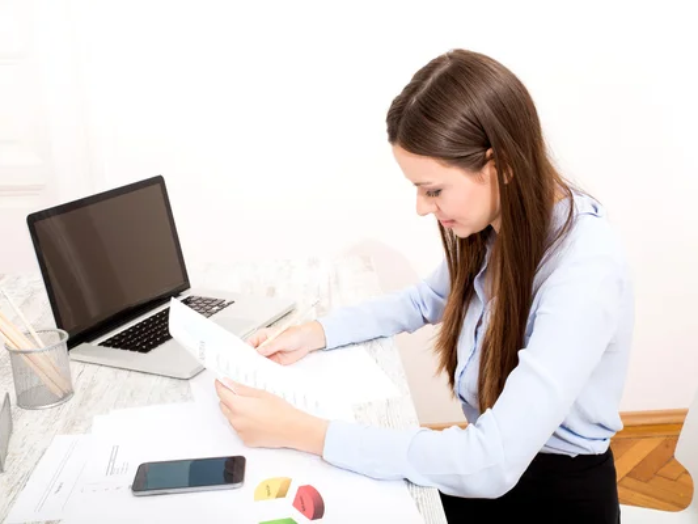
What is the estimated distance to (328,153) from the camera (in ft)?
7.30

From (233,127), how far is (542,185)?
123 cm

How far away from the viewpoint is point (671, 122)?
7.29 ft

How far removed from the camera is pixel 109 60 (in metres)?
2.13

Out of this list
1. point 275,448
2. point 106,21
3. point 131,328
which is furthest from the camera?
point 106,21

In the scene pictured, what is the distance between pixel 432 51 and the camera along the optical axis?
2.17m

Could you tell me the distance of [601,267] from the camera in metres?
1.07

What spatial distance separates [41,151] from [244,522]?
63.4 inches

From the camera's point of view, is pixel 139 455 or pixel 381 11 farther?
pixel 381 11

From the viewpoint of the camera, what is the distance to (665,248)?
2.32m

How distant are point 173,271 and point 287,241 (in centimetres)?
69

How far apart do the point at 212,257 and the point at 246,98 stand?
1.43 ft

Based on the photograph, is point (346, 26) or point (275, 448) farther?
point (346, 26)

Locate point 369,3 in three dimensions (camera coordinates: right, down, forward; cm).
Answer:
(5, -66, 213)

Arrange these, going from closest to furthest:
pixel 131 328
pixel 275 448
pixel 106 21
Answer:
1. pixel 275 448
2. pixel 131 328
3. pixel 106 21

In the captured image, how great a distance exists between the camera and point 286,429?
3.38ft

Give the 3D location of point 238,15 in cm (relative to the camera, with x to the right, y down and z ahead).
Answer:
(-28, -62, 213)

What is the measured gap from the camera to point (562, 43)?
2.16 meters

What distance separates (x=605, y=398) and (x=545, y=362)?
23 centimetres

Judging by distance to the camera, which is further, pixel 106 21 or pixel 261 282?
pixel 106 21

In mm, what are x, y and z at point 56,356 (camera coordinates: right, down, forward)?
(-408, 133, 1184)

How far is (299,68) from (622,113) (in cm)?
86

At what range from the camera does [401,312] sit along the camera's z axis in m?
1.44
